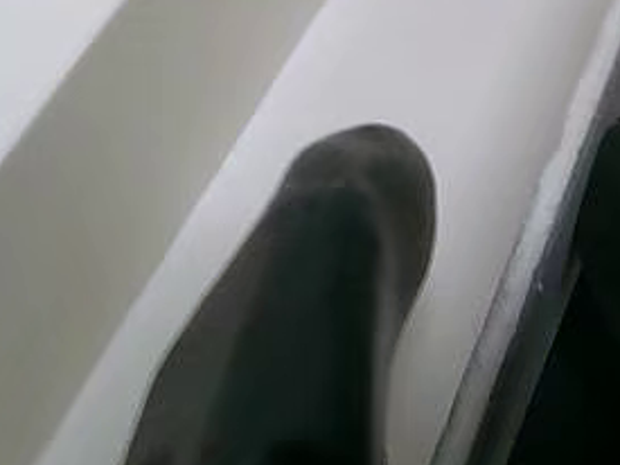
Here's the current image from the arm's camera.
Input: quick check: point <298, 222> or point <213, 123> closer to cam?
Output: point <298, 222>
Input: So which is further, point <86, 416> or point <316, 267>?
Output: point <86, 416>
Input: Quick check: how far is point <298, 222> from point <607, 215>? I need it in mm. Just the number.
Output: 30
